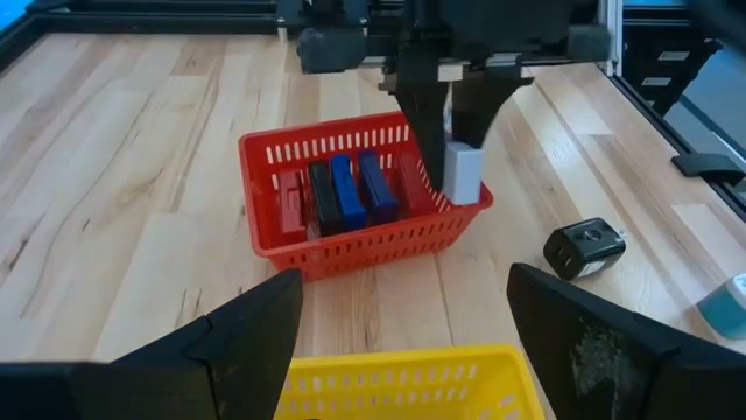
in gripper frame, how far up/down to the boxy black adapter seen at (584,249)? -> It's 5 cm down.
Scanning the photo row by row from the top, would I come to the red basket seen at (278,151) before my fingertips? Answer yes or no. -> Yes.
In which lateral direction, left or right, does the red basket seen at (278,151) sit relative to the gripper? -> Left, that's it.
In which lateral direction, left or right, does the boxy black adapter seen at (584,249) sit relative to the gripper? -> Right, that's it.
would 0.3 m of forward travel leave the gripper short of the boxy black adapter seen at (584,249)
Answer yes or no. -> no
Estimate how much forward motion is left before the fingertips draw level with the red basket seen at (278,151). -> That'd be 19 cm.
